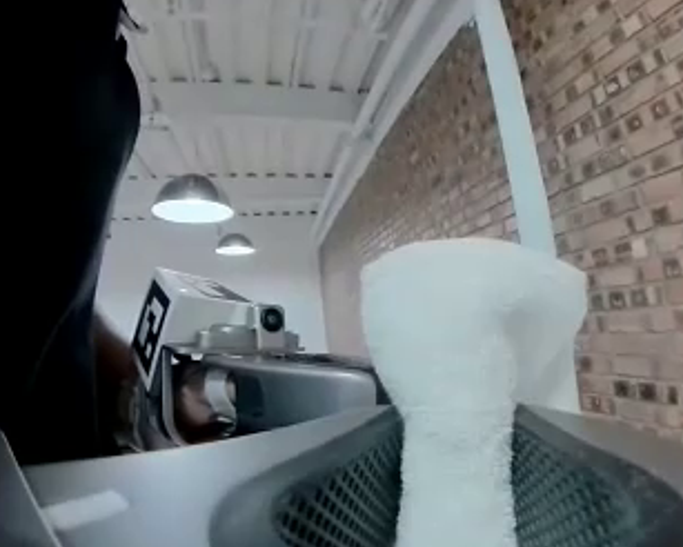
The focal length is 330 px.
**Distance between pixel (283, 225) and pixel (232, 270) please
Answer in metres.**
approximately 0.99 m

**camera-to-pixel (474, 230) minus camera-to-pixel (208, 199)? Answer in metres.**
approximately -0.72 m

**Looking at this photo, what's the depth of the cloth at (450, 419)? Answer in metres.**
approximately 0.09 m

